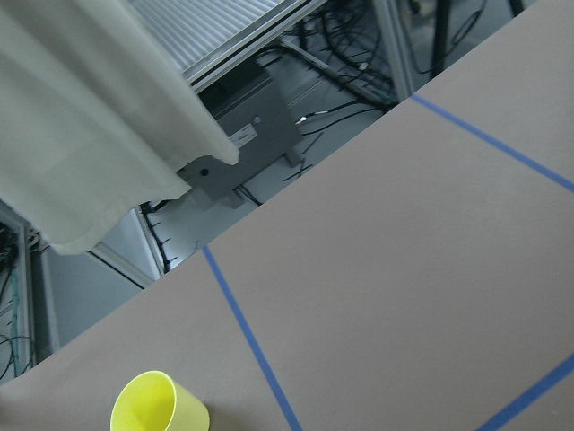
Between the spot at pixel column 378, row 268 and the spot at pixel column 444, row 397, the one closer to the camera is the spot at pixel column 444, row 397.
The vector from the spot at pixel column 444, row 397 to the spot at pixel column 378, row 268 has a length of 158 mm.
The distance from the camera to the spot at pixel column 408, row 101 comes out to 646 mm.
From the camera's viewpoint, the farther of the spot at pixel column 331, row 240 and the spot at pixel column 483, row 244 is the spot at pixel column 331, row 240.
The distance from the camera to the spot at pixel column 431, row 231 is 502 mm.
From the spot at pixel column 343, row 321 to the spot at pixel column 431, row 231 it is 152 mm.
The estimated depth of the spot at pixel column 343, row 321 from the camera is 481 mm.
